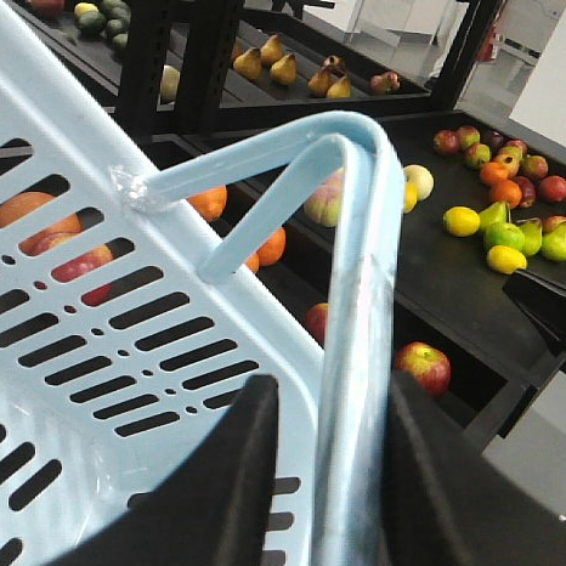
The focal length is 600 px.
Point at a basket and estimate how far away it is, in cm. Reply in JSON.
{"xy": [86, 400], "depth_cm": 32.6}
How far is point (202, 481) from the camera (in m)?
0.079
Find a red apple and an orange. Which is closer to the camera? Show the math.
Red apple: pixel (426, 363), depth: about 74.4 cm
Orange: pixel (214, 203), depth: about 94.5 cm
Compare the depths: 74.4 < 94.5
Closer to the camera: red apple
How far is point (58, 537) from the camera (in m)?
0.311
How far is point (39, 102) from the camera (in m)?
0.206
